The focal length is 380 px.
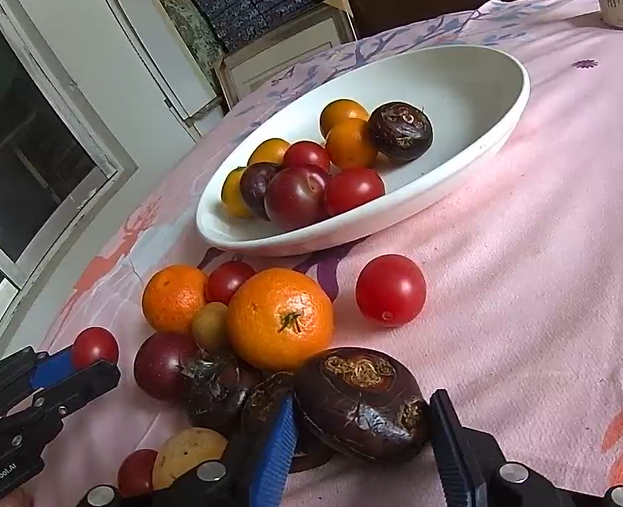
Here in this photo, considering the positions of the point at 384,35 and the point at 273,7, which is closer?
the point at 384,35

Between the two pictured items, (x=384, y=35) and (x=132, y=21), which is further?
(x=132, y=21)

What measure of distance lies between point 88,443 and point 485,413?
0.25 m

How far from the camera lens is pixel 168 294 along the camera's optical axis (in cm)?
21.5

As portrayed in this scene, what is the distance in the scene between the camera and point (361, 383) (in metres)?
0.11

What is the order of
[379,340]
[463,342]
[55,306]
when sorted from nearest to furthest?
[463,342] < [379,340] < [55,306]

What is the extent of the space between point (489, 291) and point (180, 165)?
1.733ft

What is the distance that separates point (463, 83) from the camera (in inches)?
10.61

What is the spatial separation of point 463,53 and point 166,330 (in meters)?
0.30

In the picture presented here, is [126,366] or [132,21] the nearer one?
[126,366]

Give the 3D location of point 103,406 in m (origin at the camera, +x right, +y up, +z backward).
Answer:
(-0.155, -0.103, -0.232)

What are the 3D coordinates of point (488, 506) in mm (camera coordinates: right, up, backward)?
(36, -52, -61)

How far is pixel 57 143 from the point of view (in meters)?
1.19

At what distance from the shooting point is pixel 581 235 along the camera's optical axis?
0.447 feet

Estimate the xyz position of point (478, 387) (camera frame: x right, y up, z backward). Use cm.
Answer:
(5.7, -4.5, -11.6)

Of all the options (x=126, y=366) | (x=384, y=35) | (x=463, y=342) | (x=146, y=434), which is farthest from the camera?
(x=384, y=35)

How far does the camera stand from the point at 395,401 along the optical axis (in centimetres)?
10.7

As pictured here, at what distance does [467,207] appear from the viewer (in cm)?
18.7

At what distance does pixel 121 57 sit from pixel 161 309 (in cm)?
149.9

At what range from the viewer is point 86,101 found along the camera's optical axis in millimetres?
1182

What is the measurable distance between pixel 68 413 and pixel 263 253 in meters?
0.14

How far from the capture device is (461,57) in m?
0.27
